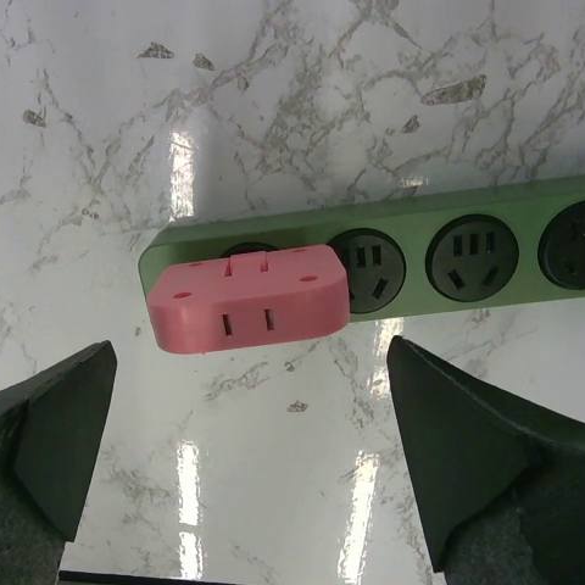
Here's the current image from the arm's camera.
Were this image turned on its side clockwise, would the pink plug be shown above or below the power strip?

Above

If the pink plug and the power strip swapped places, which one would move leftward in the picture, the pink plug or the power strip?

The power strip

